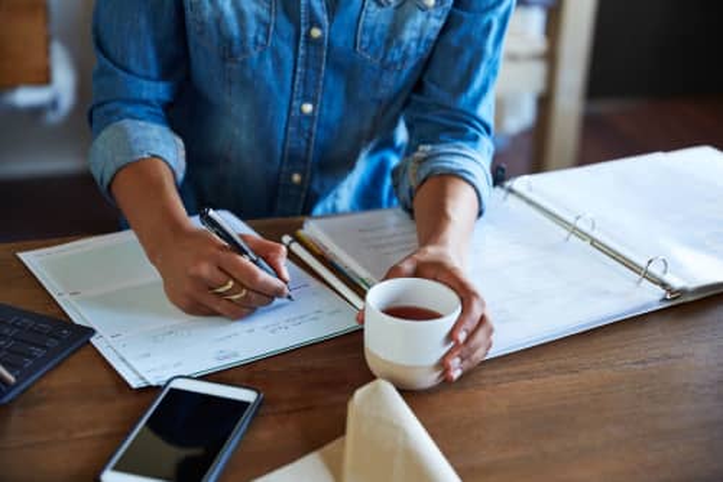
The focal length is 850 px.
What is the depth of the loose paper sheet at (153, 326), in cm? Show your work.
Edges: (18, 254), (357, 326)
Actual size across the view ~ 31.6 cm
Size in the image = sqrt((357 - 18)**2 + (326 - 254)**2) = 347 px
Depth = focal length * actual size / size in the image = 850 * 31.6 / 347 = 77.4 cm
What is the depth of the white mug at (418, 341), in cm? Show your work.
Edges: (412, 277), (412, 389)
Actual size across the view ~ 8.9 cm
Size in the image = 389 - 277 = 112 px
Depth = focal length * actual size / size in the image = 850 * 8.9 / 112 = 67.5 cm
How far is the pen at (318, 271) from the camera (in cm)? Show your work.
Edges: (281, 236), (362, 307)
Actual size across the view ~ 10.9 cm
Size in the image = sqrt((362 - 281)**2 + (307 - 236)**2) = 108 px
Depth = focal length * actual size / size in the image = 850 * 10.9 / 108 = 85.8 cm
